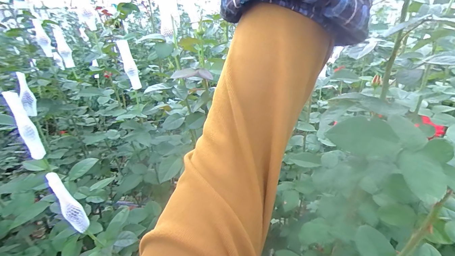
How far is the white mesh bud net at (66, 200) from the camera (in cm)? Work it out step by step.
Endpoints: (45, 176), (87, 229)
Physical size ≈ 7.6 cm
Size in the image = √((87 - 45)² + (229 - 176)²) = 68 px
Focal length ≈ 230 px
Depth = focal length · physical size / size in the image = 230 · 7.6 / 68 = 25.7 cm
